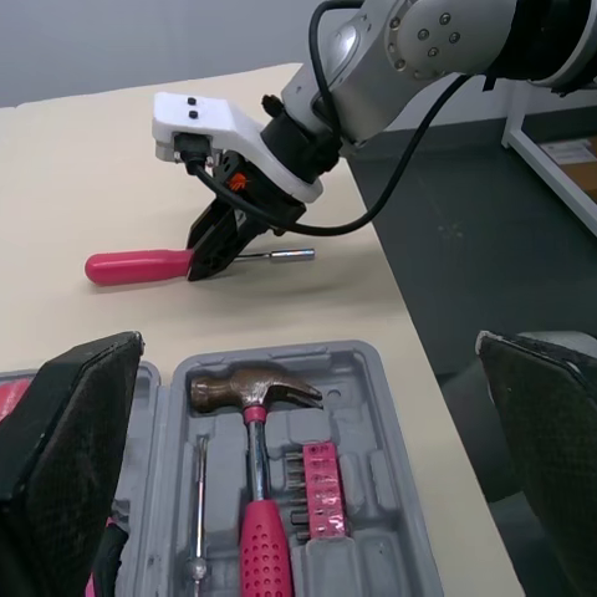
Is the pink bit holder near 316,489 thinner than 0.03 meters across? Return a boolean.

true

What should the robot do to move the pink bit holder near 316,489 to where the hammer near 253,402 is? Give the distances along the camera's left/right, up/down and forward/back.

left: 0.031 meters, up: 0.034 meters, forward: 0.034 meters

